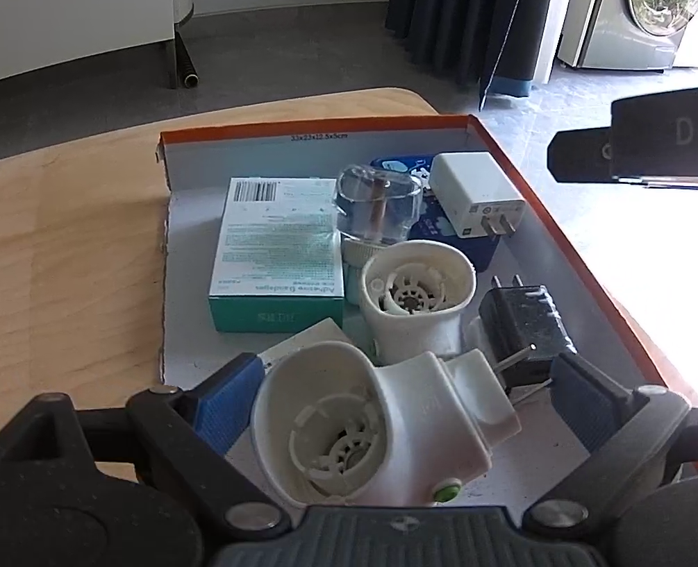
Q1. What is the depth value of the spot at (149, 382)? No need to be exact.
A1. approx. 248 mm

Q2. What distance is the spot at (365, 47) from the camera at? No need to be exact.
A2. approx. 1451 mm

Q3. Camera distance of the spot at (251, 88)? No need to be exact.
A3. approx. 1243 mm

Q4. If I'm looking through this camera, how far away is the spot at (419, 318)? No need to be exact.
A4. approx. 221 mm

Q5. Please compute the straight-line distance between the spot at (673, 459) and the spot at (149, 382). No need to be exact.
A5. approx. 234 mm

